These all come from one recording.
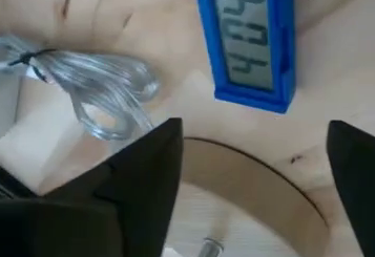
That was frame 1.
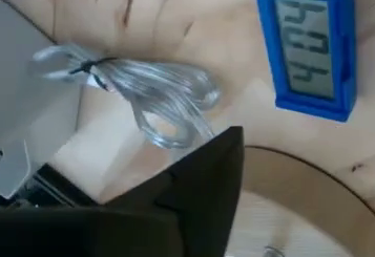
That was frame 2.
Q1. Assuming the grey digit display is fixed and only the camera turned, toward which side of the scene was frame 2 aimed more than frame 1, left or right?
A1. left

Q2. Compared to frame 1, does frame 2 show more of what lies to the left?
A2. yes

